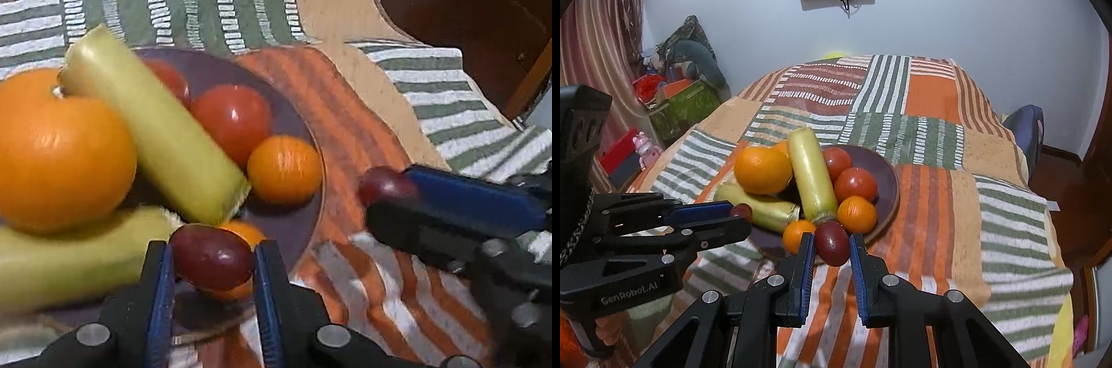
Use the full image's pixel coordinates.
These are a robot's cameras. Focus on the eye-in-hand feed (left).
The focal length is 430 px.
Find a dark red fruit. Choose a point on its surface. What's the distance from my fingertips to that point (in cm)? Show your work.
Where the fingertips would meet: at (215, 256), depth ~ 13.1 cm
Dark red fruit: at (211, 255), depth ~ 11.8 cm
Ahead = object depth - fingertip depth = 11.8 - 13.1 = -1.3 cm
Right of the fingertips ~ -0.1 cm
Down from the fingertips ~ -0.4 cm
Total distance = sqrt(ahead**2 + right**2 + down**2) = sqrt((-1.3)**2 + (-0.1)**2 + (-0.4)**2) = 1.4 cm
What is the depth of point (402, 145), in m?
0.269
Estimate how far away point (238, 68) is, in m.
0.280
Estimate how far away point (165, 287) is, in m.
0.103
